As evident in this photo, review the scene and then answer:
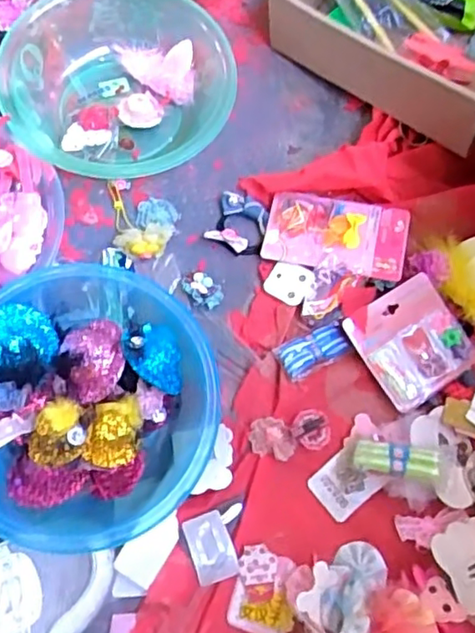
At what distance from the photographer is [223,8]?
722 mm

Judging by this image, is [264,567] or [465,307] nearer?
[264,567]

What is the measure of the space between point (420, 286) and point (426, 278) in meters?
0.011

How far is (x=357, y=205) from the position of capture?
0.629 m

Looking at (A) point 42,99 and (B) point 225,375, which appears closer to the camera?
(B) point 225,375

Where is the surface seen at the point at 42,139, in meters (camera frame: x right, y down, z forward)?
(-0.200, -0.181, 0.615)

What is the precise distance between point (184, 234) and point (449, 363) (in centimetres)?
28.8

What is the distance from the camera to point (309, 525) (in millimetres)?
570

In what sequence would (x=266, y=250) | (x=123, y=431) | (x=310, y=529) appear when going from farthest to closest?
(x=266, y=250) > (x=310, y=529) > (x=123, y=431)

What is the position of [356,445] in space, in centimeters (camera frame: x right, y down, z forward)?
(10.4, 11.3, 56.7)

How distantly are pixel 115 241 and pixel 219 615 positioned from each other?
0.347 m

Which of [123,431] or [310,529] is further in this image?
[310,529]

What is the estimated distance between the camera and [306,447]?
22.74 inches

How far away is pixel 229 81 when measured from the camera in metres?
0.611

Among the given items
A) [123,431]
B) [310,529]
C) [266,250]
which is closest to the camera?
[123,431]

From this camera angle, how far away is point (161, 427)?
575 mm

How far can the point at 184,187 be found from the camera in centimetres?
65.5

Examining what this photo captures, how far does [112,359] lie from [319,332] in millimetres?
200

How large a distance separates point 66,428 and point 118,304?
14.6 centimetres

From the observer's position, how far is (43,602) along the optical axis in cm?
49.5

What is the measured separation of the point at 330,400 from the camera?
0.598m

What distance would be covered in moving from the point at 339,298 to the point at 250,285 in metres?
0.090

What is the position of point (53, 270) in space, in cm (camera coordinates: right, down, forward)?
(-15.9, -4.0, 52.6)
